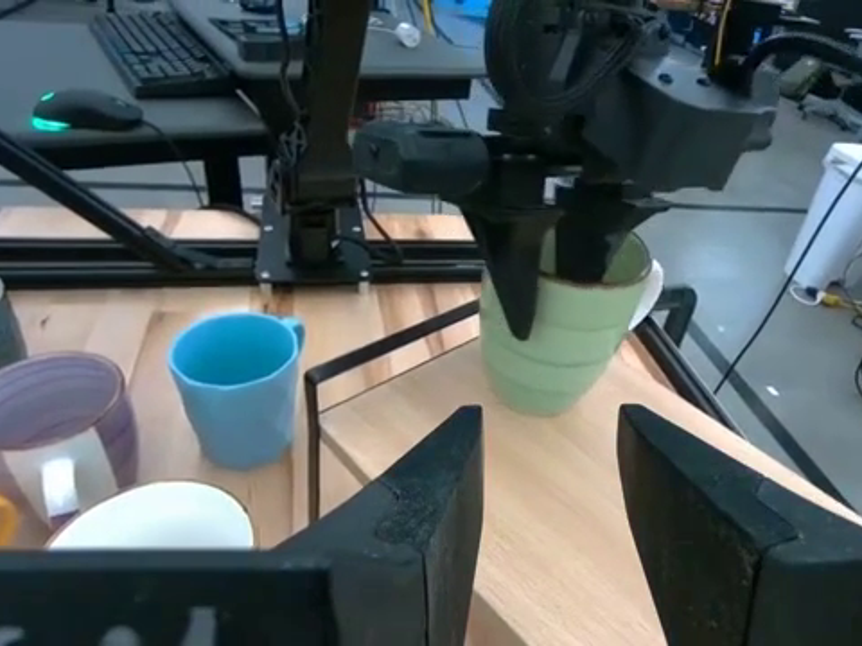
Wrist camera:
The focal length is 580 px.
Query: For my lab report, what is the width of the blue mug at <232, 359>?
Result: 0.083 meters
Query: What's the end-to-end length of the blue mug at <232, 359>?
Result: 0.121 meters
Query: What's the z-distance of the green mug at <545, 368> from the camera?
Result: 0.321 meters
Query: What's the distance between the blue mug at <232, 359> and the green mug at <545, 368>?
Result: 0.285 meters
